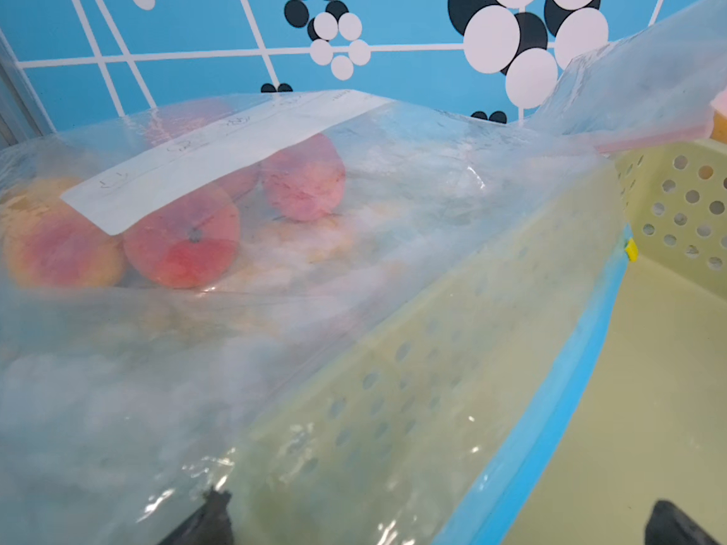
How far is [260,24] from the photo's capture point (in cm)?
39.7

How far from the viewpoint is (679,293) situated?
25.6cm

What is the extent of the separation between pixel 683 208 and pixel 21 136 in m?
0.534

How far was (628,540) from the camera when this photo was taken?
0.530ft

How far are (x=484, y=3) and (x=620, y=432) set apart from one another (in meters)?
0.361

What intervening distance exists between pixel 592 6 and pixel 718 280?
0.276 meters

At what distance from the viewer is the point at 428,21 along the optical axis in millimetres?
393

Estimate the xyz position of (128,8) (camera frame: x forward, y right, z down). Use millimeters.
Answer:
(392, -189, -204)

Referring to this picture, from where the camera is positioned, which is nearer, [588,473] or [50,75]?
[588,473]

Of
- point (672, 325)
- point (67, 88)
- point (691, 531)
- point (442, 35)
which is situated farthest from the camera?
point (67, 88)

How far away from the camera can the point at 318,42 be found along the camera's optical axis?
1.331 ft

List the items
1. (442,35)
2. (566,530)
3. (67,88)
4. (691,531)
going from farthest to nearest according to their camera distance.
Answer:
(67,88), (442,35), (566,530), (691,531)

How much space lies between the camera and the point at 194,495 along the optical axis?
0.177 meters

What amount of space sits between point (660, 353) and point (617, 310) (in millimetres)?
36

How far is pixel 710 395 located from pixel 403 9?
37.1 cm

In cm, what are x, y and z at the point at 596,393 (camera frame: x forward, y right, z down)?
(21.1, 12.6, 6.1)

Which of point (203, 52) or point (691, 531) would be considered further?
point (203, 52)

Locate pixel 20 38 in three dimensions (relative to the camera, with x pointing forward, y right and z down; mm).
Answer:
(407, -277, -180)

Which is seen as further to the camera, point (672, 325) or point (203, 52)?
point (203, 52)

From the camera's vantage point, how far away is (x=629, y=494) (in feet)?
0.569

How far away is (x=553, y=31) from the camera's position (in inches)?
15.56

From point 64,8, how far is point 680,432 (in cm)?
52.4

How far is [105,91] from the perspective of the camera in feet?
1.422
